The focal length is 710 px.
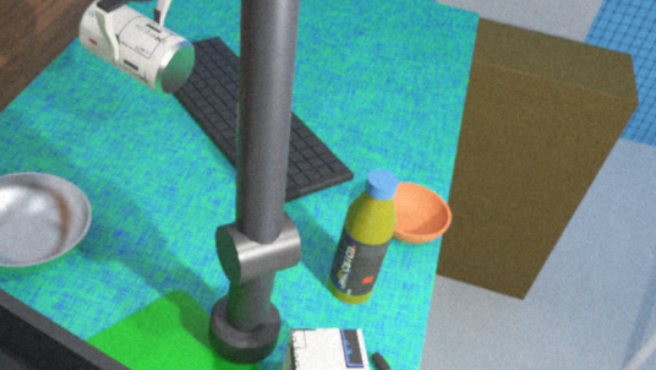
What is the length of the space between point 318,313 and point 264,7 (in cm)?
37.3

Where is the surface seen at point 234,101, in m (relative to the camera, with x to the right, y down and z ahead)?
(-0.131, -0.116, 0.987)

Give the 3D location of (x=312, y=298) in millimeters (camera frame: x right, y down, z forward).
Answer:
(-17, 123, 769)

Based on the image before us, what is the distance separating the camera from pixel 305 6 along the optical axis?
1260mm

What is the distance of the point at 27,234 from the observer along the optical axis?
29.75 inches

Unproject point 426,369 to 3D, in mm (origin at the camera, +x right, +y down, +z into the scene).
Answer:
(258, 485, 1880)

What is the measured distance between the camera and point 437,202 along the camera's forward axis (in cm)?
88.7

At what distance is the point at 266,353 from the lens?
0.686 m

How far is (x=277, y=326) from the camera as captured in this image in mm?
687

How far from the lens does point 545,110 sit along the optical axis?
1737mm

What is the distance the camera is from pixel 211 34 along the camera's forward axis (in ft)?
3.739

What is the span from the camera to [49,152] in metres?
0.867

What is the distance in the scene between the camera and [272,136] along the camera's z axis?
54.2 centimetres
